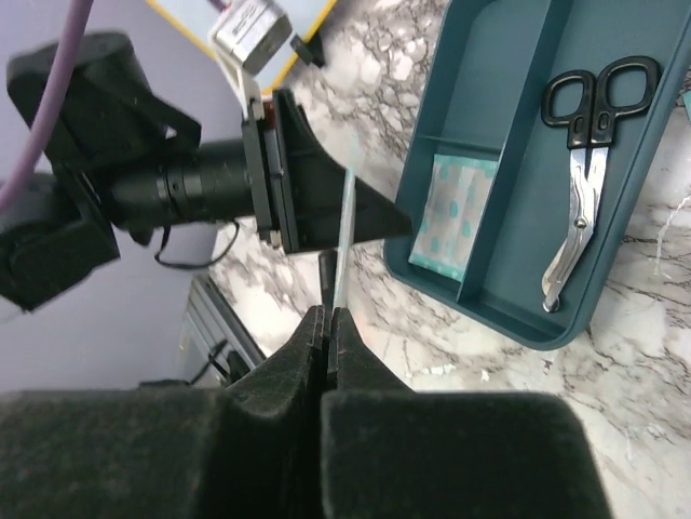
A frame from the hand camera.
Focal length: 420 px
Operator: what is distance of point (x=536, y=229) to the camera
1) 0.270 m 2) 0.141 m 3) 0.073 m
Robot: 1
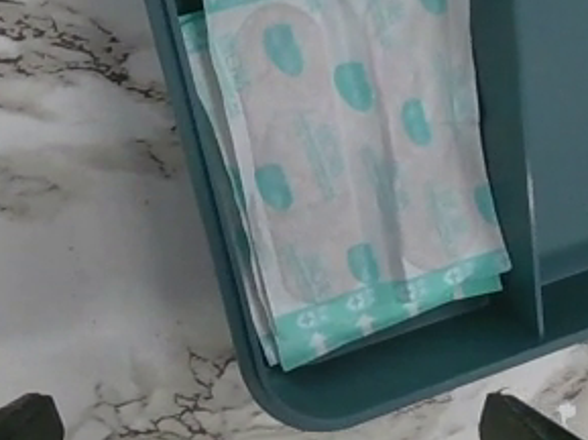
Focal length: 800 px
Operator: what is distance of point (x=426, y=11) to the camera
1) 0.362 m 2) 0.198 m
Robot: 2
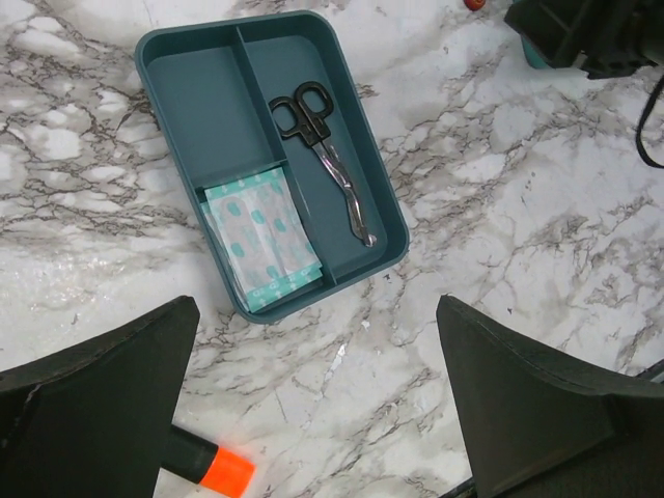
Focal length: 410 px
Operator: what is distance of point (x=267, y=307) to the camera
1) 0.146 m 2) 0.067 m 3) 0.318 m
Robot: 3
